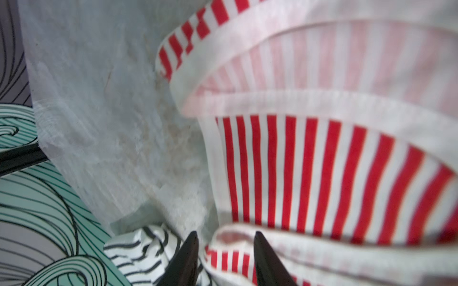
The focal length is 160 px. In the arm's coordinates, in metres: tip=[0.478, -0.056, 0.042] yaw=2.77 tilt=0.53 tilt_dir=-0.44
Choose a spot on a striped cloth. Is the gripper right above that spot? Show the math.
Striped cloth: at (140, 251)
Spot straight below the gripper: (249, 197)
Offset right in the picture ≈ -0.118 m
Offset up in the picture ≈ -0.101 m
Picture right, in the arm's axes = (cos(yaw), sin(yaw)) = (cos(2.77), sin(2.77)) = (-0.932, 0.363)
Picture up, in the arm's axes = (-sin(yaw), cos(yaw)) = (-0.363, -0.932)
Move = offset right · picture right + offset up · picture up = -0.118 · (-0.932, 0.363) + (-0.101) · (-0.363, -0.932) = (0.147, 0.051) m
Goal = tip + move = (0.478, -0.056) + (0.147, 0.051) = (0.625, -0.005) m
Distance to move = √(0.147² + 0.051²) = 0.156 m
Lined up (within 0.02 m)? 0.156 ≥ 0.02, so no
